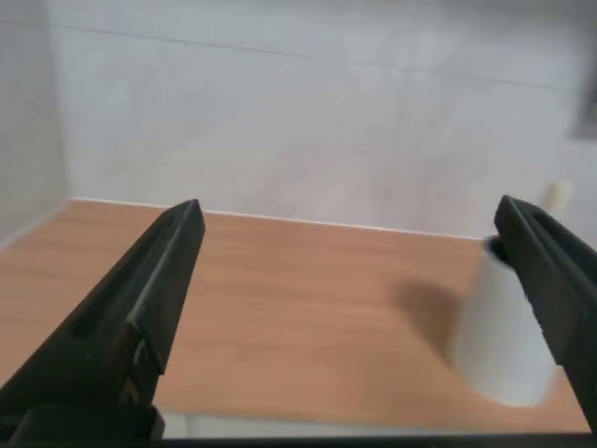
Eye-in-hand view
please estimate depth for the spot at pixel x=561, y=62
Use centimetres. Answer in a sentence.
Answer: Looking through the camera, the spot at pixel x=561, y=62 is about 89.1 cm away.
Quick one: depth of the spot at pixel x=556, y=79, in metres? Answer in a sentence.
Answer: The distance between the lens and the spot at pixel x=556, y=79 is 0.906 m.
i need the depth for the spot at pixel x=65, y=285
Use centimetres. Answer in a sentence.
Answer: The spot at pixel x=65, y=285 is at a depth of 69.5 cm.
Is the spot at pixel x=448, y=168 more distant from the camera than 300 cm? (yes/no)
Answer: no
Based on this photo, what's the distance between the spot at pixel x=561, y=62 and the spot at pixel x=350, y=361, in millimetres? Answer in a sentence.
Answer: The direct distance between the spot at pixel x=561, y=62 and the spot at pixel x=350, y=361 works out to 833 mm.
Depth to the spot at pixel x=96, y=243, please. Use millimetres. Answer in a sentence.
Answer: Measured from the camera, the spot at pixel x=96, y=243 is 829 mm away.
